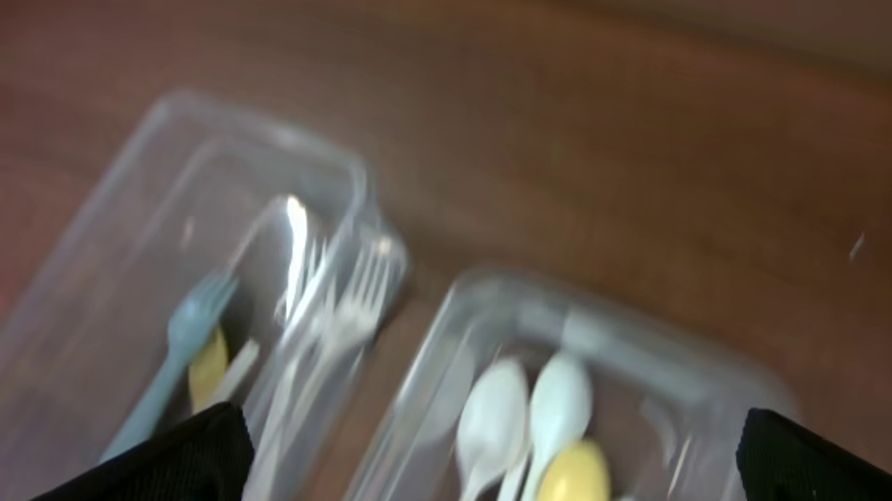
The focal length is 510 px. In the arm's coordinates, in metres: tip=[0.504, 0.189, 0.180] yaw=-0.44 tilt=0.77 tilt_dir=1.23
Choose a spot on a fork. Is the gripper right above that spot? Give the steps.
Fork: pixel (203, 307)
Going straight down, the gripper lands at: (529, 427)
Offset right in the picture: about -0.191 m
Offset up in the picture: about 0.066 m
Picture right, in the arm's axes = (cos(yaw), sin(yaw)) = (cos(-0.44), sin(-0.44)) = (0.905, -0.426)
Picture up, in the arm's axes = (-sin(yaw), cos(yaw)) = (0.426, 0.905)
Move = offset right * picture right + offset up * picture up = -0.191 * (0.905, -0.426) + 0.066 * (0.426, 0.905) = (-0.145, 0.141) m
New position = tip + move = (0.504, 0.189) + (-0.145, 0.141) = (0.359, 0.330) m
Length of the move = sqrt((-0.145)^2 + 0.141^2) = 0.202 m
Lined up (within 0.02 m)? 0.202 >= 0.02, so no
